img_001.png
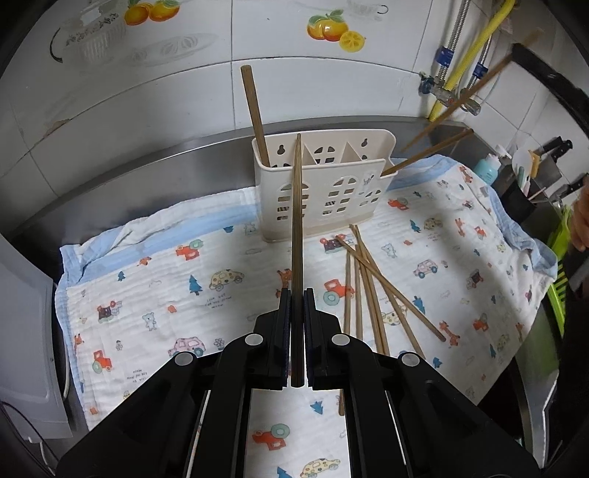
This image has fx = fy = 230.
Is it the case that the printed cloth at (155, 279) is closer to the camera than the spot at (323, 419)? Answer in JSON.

{"result": false}

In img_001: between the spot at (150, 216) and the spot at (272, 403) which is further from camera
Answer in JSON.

{"result": "spot at (150, 216)"}

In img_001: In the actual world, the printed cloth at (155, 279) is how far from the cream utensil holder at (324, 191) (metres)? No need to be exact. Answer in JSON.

{"result_m": 0.27}

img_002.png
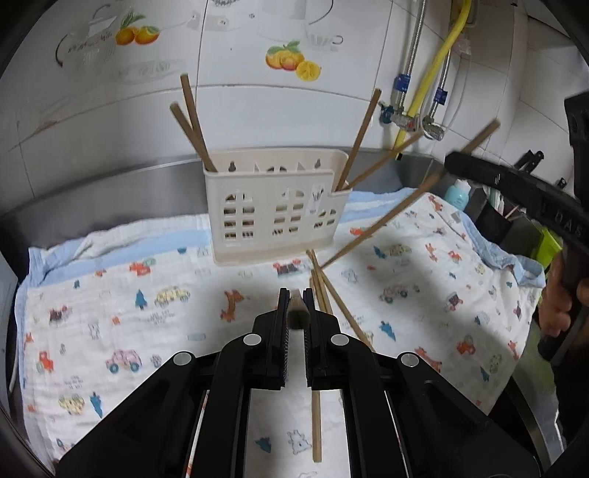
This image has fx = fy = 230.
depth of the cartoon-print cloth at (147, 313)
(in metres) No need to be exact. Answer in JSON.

{"result_m": 0.23}

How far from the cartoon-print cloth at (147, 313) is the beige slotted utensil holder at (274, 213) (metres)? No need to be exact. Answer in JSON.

{"result_m": 0.21}

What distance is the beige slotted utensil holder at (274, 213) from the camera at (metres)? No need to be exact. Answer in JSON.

{"result_m": 0.27}

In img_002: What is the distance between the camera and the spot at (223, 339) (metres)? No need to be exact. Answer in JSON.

{"result_m": 0.23}

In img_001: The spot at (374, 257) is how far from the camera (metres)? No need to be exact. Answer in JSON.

{"result_m": 0.34}

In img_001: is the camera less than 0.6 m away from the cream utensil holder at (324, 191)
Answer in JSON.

{"result": true}

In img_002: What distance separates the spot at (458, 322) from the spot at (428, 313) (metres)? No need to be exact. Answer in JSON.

{"result_m": 0.07}

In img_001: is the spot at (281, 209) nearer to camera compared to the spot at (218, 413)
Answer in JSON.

{"result": false}

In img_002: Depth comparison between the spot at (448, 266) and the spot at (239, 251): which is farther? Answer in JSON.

{"result": "spot at (448, 266)"}

